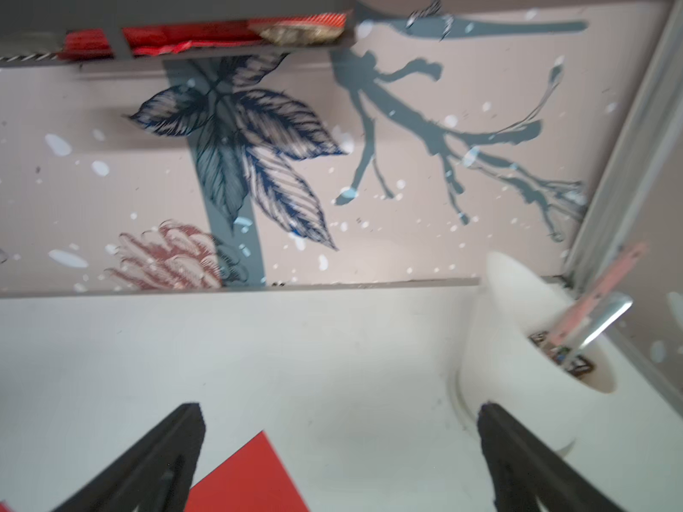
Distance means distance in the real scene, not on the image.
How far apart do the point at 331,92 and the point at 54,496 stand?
1.746ft

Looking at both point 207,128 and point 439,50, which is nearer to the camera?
point 439,50

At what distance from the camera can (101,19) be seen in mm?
223

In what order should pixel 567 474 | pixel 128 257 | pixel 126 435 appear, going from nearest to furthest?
pixel 567 474
pixel 126 435
pixel 128 257

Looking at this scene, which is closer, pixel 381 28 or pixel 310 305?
pixel 381 28

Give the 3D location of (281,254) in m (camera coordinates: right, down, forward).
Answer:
(-0.112, -0.004, 0.539)

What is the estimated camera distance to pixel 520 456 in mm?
77

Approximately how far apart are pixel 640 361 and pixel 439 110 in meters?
0.462

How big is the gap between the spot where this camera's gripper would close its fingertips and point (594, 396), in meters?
0.224

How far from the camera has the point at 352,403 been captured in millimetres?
346

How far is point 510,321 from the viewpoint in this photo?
0.683 feet

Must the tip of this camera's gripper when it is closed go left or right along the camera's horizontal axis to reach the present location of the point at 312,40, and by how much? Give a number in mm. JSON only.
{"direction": "left", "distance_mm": 24}

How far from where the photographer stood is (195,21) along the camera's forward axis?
22.5 cm

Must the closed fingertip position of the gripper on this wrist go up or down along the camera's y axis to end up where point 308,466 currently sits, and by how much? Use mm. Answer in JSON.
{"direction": "down", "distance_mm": 150}

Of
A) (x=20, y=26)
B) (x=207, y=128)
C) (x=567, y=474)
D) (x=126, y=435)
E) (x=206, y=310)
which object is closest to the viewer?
(x=567, y=474)

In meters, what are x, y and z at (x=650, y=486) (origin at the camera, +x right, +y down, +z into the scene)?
(0.287, 0.201, 0.274)

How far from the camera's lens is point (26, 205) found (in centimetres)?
48.5

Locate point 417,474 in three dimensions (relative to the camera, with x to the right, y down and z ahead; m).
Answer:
(0.074, 0.201, 0.286)

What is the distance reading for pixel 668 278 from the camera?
40.1cm

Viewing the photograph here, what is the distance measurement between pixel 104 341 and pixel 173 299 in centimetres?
10.7

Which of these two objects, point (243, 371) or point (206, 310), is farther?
point (206, 310)

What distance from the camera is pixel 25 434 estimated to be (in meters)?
0.324

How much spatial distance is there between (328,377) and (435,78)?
414 mm

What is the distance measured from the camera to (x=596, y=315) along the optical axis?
27.6 centimetres

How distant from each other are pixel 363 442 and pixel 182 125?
1.559 feet

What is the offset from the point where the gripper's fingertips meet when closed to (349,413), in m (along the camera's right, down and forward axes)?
(0.010, 0.120, 0.240)

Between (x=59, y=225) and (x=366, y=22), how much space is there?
1.968 feet
